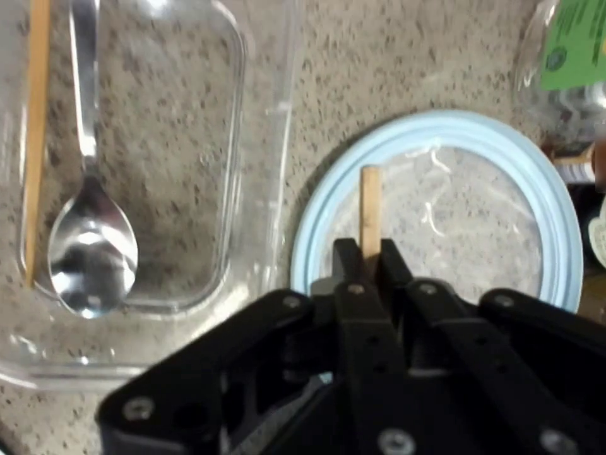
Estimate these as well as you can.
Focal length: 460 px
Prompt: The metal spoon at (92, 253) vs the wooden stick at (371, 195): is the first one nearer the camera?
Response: no

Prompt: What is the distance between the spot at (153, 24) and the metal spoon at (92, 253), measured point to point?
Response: The 3D distance between the spot at (153, 24) and the metal spoon at (92, 253) comes to 12 cm.

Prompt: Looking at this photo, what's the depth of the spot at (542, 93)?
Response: Relative to the camera, the spot at (542, 93) sits at a depth of 28 cm.

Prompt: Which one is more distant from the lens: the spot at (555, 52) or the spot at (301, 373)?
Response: Out of the spot at (555, 52) and the spot at (301, 373), the one further from the camera is the spot at (555, 52).

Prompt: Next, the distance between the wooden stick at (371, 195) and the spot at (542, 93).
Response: The distance of the wooden stick at (371, 195) from the spot at (542, 93) is about 18 cm.

